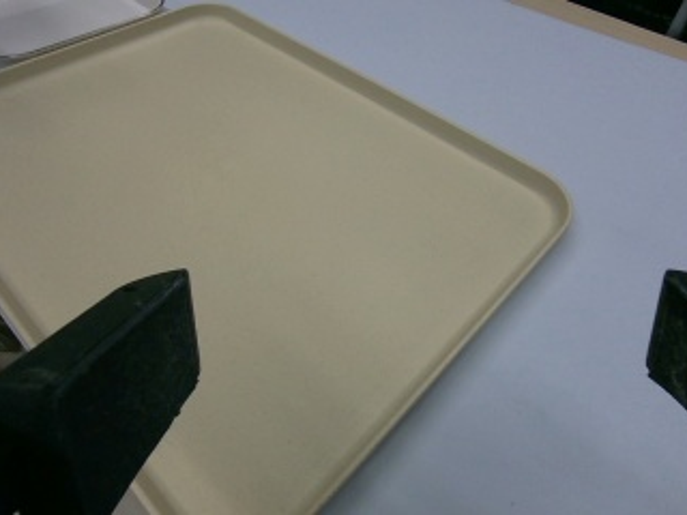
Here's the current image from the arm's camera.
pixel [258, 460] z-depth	19.4cm
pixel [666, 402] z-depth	20.2cm
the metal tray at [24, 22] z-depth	43.7cm
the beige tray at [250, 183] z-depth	29.8cm
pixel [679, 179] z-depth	29.3cm
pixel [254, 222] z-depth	27.7cm
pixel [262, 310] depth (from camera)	24.0cm
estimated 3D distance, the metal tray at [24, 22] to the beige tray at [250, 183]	31.0cm
